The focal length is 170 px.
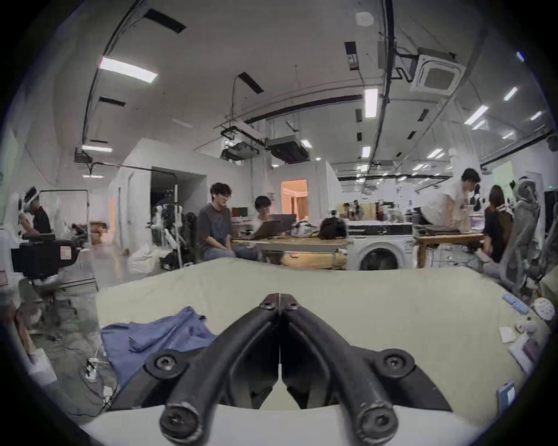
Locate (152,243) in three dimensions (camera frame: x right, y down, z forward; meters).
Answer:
(-3.061, 0.491, 3.230)

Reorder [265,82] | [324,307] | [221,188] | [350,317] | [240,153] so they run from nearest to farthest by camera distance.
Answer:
[350,317]
[324,307]
[221,188]
[265,82]
[240,153]

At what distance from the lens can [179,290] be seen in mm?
684

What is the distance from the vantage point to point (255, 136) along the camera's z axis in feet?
14.87

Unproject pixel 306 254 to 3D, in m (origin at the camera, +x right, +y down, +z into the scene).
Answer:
(0.342, 0.395, 2.022)

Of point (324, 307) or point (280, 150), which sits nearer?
point (324, 307)

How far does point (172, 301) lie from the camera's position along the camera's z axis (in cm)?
56.7

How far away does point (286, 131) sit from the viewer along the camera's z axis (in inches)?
274.54

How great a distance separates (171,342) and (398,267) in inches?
60.48

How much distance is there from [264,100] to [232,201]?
3.94 meters

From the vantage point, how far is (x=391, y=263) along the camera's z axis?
1162 mm

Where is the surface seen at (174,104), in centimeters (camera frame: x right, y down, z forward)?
(-386.0, -438.0, 426.5)

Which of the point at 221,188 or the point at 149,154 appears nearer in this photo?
the point at 221,188

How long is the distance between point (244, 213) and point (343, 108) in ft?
18.66

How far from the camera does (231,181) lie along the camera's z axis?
5.75 metres

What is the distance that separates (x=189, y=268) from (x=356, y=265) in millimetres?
1313

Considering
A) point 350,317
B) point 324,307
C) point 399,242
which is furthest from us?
point 399,242

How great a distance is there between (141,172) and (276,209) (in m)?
4.98

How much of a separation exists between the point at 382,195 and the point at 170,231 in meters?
8.78

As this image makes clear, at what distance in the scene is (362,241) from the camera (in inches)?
48.58

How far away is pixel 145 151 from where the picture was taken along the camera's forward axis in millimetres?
3030

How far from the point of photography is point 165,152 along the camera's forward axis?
3.55m

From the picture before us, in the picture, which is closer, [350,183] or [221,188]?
[221,188]
